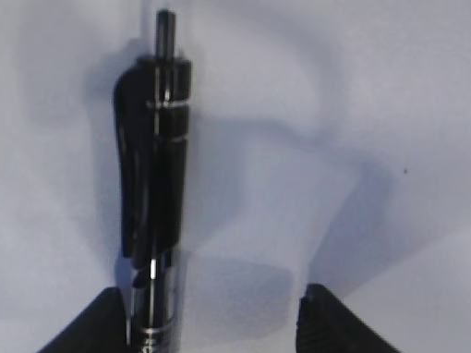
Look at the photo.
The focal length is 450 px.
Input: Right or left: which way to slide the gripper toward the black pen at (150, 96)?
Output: left
